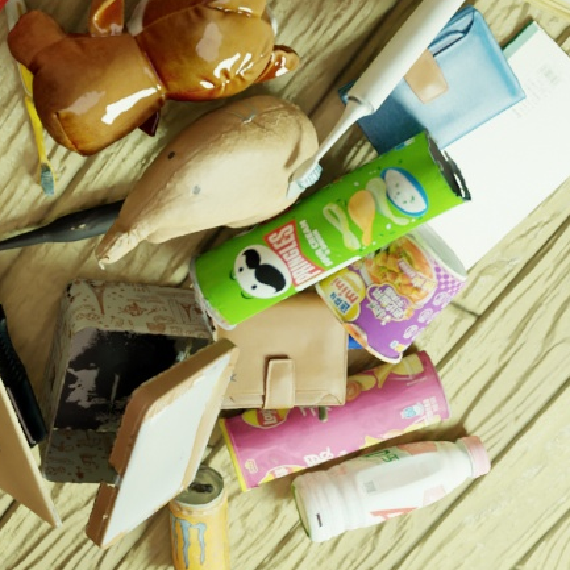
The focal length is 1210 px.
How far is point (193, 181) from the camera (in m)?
0.885
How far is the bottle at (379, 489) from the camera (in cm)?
121.7
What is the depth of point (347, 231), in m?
0.976
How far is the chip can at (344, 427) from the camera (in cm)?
115.2
